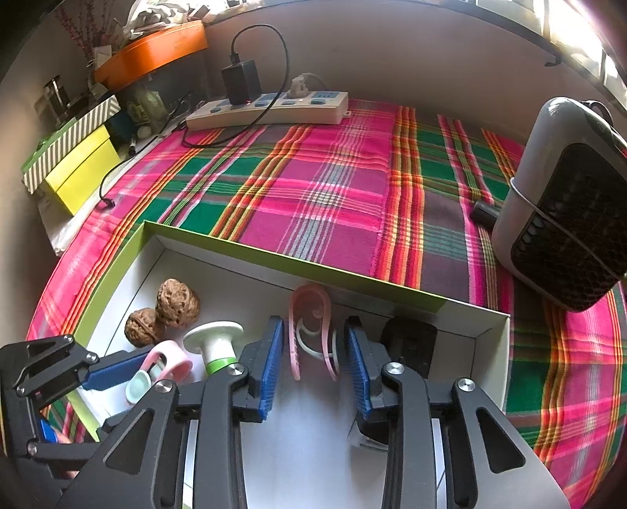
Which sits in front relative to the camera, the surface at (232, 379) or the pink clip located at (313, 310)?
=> The surface at (232, 379)
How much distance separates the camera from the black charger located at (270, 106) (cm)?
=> Approx. 25 centimetres
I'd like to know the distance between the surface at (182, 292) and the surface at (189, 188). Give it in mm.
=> Approx. 146 millimetres
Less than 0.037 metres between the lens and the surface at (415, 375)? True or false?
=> False
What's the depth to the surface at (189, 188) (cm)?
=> Approx. 22 centimetres
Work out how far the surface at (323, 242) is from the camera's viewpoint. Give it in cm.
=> Approx. 16 centimetres
